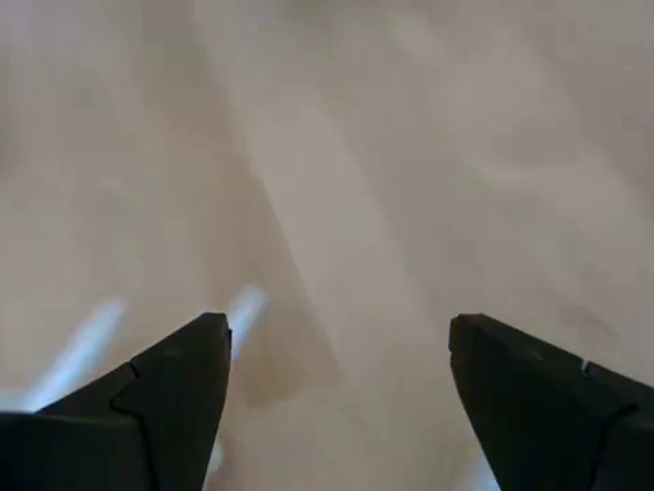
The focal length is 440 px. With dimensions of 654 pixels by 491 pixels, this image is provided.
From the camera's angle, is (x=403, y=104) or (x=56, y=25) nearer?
(x=403, y=104)

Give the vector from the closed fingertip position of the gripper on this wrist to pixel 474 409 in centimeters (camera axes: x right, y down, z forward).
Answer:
(2.8, 1.5, -1.6)

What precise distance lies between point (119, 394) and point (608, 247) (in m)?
0.19

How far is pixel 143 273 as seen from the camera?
233 millimetres

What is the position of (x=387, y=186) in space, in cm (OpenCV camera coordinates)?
(2.8, -2.8, 21.0)

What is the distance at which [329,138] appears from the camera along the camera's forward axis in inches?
8.75

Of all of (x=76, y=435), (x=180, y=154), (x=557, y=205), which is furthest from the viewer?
(x=180, y=154)

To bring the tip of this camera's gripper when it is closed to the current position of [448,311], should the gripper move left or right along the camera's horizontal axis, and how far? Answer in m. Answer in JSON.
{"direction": "right", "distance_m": 0.049}

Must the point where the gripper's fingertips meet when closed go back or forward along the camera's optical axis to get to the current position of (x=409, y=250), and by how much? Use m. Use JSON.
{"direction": "forward", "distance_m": 0.092}

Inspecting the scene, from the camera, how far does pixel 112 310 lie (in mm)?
234

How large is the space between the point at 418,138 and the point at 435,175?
20 millimetres

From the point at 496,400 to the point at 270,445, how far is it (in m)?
0.14

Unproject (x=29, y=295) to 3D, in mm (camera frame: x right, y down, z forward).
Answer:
(-179, 30, 250)

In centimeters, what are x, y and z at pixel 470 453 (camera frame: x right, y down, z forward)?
(5.7, 8.3, 17.8)

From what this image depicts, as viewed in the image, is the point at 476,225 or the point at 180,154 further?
the point at 180,154

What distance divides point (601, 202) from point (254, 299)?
15.7 cm

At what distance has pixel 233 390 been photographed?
0.21m

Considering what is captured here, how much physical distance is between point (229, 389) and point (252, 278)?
5.4cm

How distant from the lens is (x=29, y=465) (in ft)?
0.12

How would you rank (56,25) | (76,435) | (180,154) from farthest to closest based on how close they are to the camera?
1. (56,25)
2. (180,154)
3. (76,435)

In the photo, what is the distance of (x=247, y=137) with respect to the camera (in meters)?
0.23

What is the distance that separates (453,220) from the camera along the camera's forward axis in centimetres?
19.9

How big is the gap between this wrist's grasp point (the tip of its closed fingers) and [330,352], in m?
0.10

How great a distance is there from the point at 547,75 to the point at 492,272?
9.2cm

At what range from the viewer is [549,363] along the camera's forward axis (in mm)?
75

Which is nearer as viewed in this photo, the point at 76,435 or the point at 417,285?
the point at 76,435

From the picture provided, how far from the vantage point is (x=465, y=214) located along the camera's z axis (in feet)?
0.65
